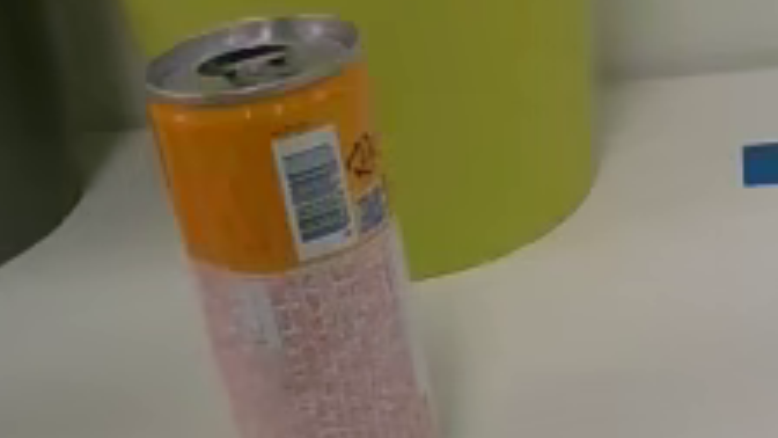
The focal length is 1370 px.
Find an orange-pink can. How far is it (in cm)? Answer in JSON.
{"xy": [303, 276], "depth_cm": 31.9}
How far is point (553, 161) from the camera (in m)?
0.504
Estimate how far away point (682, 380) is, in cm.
41.4
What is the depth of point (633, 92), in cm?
62.2
